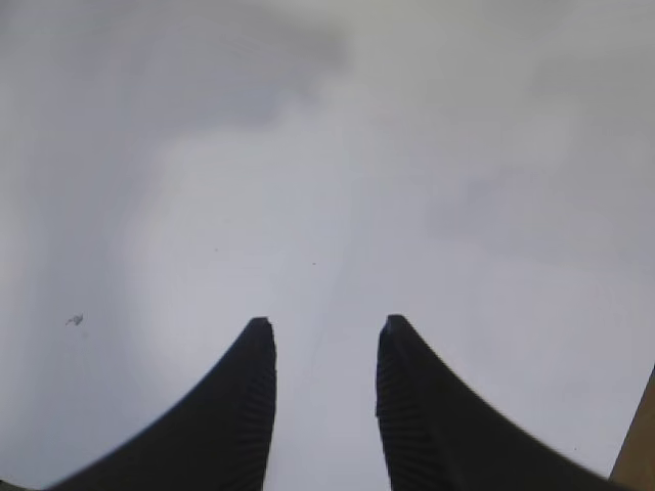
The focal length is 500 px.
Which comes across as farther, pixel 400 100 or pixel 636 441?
pixel 636 441

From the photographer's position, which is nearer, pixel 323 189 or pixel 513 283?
pixel 323 189

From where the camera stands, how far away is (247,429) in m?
0.082

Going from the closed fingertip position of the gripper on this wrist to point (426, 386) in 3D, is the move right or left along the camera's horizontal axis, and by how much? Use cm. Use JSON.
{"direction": "right", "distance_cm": 1.8}

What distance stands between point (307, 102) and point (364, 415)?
0.196 meters

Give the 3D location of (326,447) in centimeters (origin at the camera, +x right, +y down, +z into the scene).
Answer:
(-0.2, 13.8, 31.6)

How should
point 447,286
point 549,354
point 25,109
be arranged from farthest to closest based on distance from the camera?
point 549,354
point 447,286
point 25,109

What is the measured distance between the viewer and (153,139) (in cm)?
26.3

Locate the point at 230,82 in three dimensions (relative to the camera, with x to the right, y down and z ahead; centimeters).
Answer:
(-5.3, -7.7, 26.8)

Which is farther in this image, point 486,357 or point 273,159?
point 486,357

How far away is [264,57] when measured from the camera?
27.1 cm

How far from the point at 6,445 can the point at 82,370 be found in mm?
55

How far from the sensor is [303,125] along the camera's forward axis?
11.11 inches

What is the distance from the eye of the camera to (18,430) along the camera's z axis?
267 mm

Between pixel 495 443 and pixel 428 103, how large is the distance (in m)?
0.255

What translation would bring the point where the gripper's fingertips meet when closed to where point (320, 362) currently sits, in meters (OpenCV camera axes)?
(-0.004, 0.058, 0.185)

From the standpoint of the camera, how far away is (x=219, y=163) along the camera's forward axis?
27.3cm

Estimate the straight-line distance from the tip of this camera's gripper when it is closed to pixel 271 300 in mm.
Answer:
175

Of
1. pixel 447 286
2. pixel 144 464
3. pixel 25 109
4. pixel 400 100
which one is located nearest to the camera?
pixel 144 464

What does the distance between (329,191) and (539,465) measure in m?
0.235

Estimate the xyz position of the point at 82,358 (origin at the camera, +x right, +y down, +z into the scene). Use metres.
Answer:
(-0.132, 0.071, 0.270)

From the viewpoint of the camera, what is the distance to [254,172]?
0.915ft

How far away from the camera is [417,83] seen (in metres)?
0.296

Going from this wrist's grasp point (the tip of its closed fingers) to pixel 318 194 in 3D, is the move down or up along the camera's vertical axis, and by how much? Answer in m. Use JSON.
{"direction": "up", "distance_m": 0.044}

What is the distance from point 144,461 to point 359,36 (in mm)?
261

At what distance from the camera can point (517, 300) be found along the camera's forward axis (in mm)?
336

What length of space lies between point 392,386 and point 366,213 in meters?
0.204
